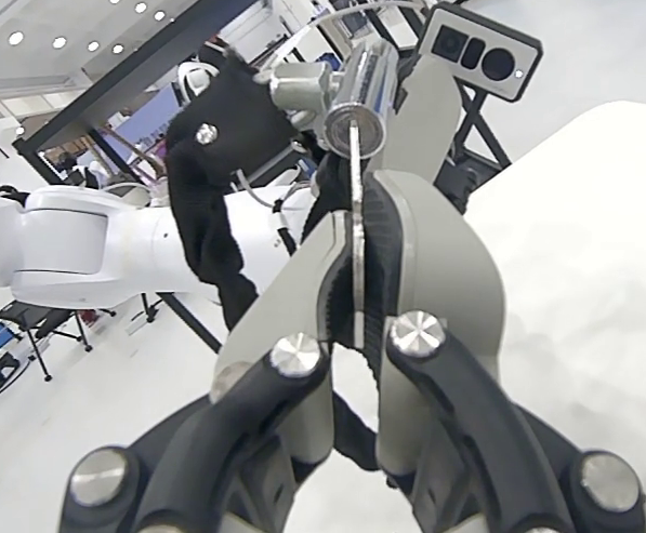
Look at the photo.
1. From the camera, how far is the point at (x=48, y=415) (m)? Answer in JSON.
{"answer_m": 3.66}
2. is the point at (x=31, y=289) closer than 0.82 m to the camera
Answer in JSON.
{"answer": true}
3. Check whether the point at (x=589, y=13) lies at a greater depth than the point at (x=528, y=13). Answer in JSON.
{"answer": false}
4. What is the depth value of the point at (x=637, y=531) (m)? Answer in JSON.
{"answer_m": 0.07}
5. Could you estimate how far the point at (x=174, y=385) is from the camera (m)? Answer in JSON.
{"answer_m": 2.84}
